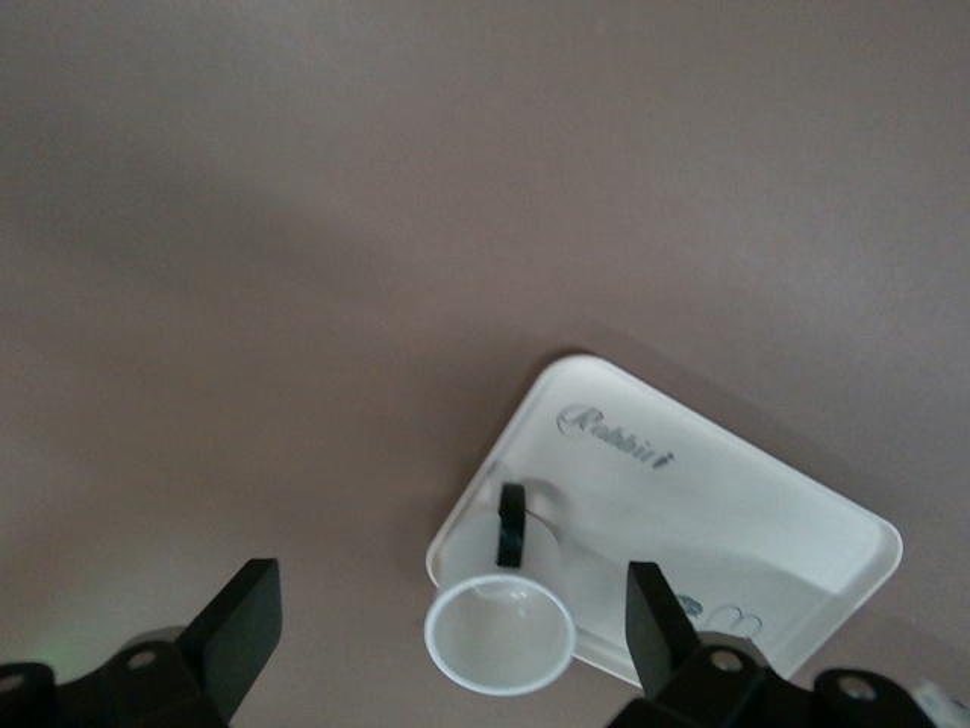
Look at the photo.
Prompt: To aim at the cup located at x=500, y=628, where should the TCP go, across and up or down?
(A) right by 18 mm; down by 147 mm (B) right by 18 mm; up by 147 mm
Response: A

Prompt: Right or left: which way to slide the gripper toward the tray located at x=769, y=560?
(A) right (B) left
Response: A

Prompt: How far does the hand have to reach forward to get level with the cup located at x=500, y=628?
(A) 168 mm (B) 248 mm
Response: B

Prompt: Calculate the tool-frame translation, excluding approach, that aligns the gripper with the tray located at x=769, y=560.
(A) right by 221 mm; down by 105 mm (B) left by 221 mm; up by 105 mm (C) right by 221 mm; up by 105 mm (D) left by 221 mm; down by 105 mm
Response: A

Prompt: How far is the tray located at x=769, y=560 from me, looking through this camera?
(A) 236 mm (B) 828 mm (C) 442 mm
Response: C

